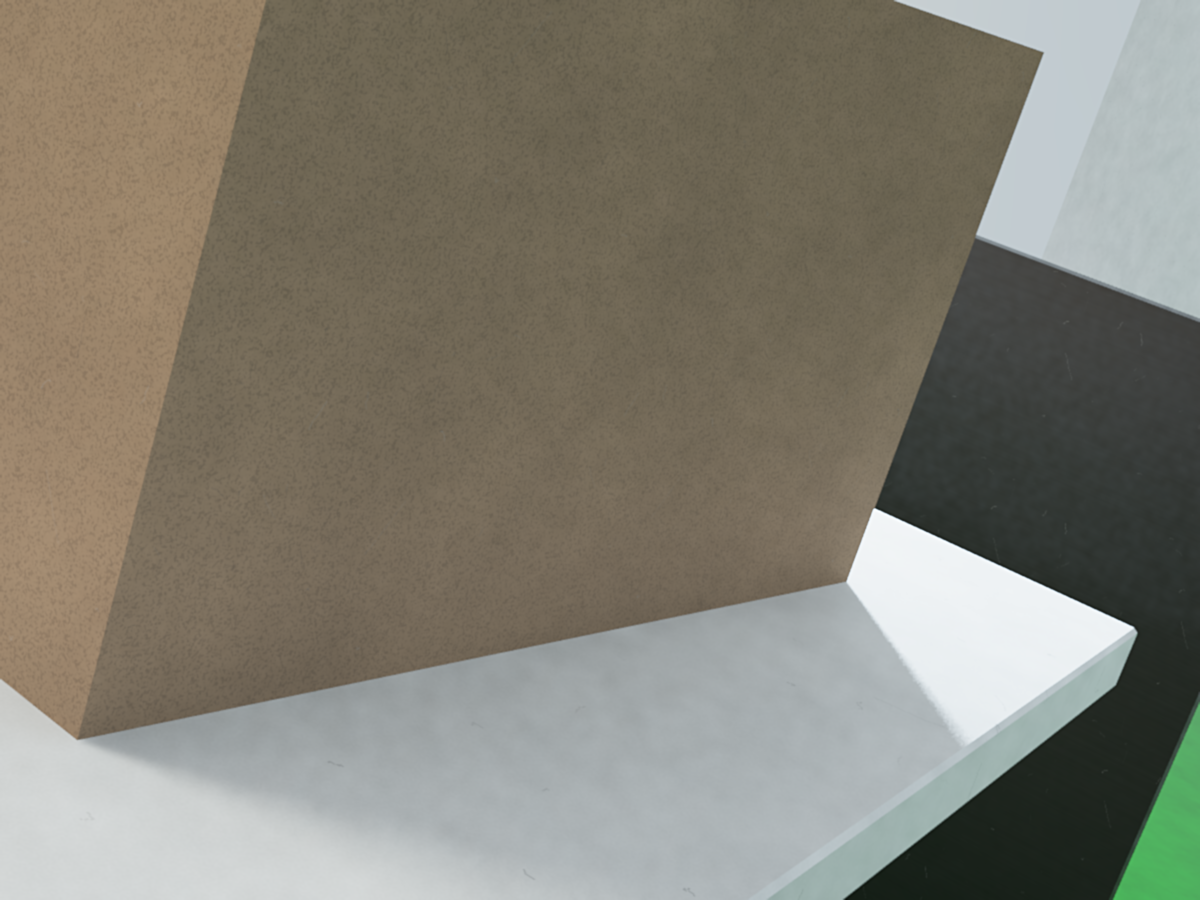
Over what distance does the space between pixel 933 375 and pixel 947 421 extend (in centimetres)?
2.8

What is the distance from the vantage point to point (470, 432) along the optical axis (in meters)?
0.501

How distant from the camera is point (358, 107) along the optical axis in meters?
0.418

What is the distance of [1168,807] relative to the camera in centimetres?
236.6

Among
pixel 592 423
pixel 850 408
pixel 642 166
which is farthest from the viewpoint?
pixel 850 408

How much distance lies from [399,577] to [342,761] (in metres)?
0.061

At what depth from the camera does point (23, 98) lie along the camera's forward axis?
0.433 m

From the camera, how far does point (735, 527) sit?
64.4cm

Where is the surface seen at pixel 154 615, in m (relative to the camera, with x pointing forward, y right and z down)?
(0.434, -0.106, 0.039)

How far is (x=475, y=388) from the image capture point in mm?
495

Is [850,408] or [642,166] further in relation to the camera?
[850,408]

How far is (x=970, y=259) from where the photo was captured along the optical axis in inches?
41.56

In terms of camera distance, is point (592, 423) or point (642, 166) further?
point (592, 423)

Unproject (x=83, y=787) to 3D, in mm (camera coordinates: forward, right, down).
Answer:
(412, -117, 76)

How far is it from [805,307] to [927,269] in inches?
3.22

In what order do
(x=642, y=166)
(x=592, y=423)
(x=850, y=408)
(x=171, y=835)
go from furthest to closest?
1. (x=850, y=408)
2. (x=592, y=423)
3. (x=642, y=166)
4. (x=171, y=835)

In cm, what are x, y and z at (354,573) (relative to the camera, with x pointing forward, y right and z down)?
(48.7, -6.6, 3.3)

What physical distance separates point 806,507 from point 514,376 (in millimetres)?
206

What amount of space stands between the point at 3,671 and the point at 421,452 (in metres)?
0.119

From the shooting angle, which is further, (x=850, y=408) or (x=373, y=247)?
(x=850, y=408)

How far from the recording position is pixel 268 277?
0.418 m

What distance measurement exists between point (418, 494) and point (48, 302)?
0.372 ft

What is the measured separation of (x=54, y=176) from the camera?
42.8cm
